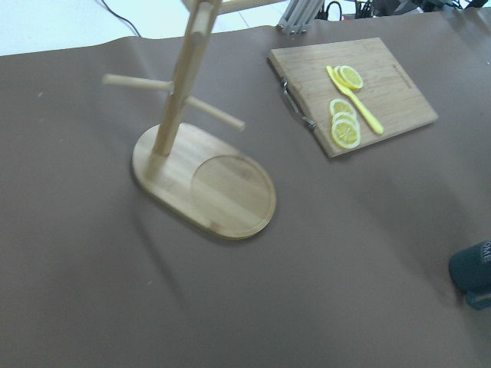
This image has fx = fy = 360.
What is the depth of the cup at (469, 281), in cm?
57.9
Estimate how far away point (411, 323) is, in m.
0.526
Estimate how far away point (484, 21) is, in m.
1.164
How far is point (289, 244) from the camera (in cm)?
51.4
